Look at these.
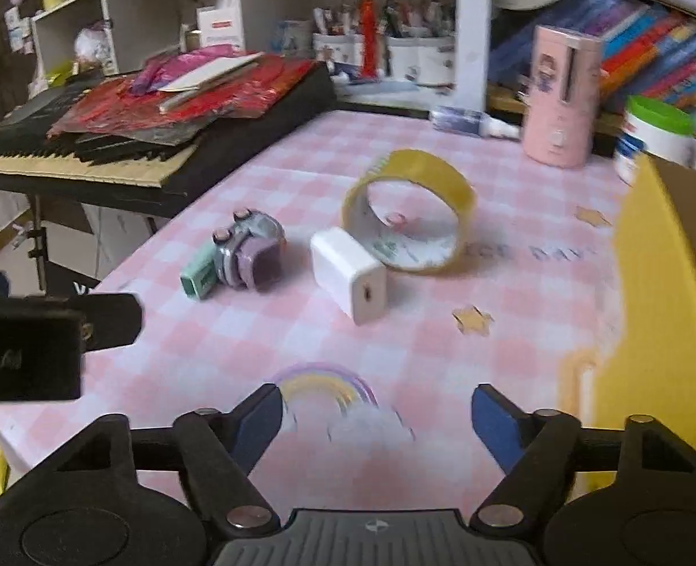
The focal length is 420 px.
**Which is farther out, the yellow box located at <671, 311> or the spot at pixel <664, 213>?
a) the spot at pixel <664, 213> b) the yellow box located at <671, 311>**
a

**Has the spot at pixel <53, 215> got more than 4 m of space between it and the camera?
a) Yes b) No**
b

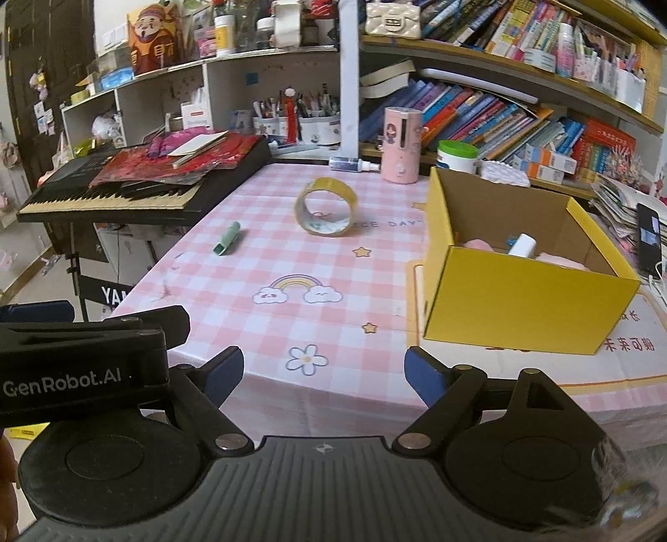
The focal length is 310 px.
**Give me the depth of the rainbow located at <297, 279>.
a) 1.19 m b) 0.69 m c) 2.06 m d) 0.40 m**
d

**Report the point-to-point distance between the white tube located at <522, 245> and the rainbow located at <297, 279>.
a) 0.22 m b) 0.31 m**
b

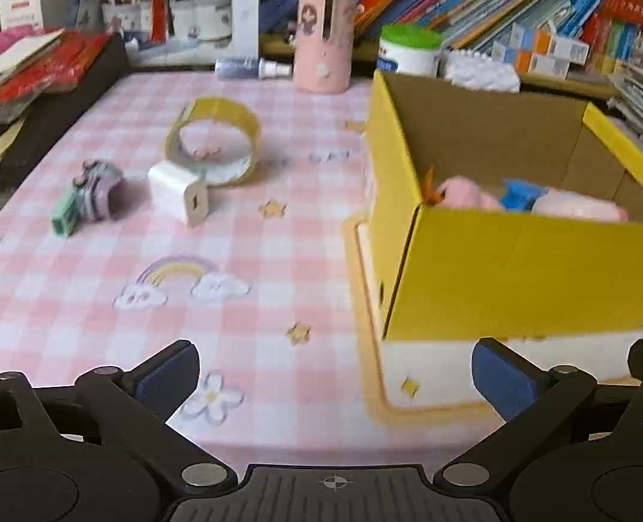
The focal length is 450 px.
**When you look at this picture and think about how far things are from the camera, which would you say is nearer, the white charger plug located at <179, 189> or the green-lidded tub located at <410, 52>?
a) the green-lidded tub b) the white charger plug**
b

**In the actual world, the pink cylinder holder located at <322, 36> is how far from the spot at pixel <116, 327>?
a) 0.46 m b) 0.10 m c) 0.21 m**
a

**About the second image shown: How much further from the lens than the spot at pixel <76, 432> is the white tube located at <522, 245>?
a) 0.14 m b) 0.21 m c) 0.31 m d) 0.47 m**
c

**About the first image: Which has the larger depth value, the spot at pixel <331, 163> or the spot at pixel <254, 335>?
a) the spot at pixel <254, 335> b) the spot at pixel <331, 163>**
b

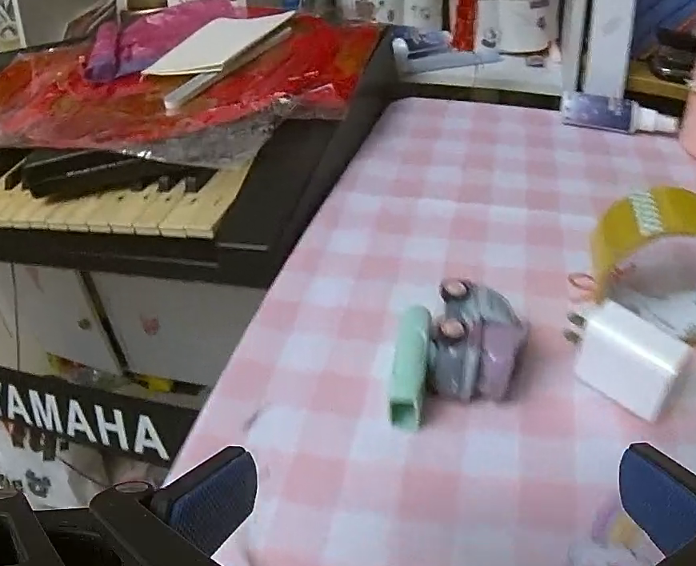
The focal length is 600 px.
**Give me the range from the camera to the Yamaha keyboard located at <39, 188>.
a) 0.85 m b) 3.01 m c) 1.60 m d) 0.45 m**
d

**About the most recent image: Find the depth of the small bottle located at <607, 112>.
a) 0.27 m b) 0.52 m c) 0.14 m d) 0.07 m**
b

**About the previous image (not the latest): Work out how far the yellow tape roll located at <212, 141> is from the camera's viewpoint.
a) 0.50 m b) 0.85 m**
a

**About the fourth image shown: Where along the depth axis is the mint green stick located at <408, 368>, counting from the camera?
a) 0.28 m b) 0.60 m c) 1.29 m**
a

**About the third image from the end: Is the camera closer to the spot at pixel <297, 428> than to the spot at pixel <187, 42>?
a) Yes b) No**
a

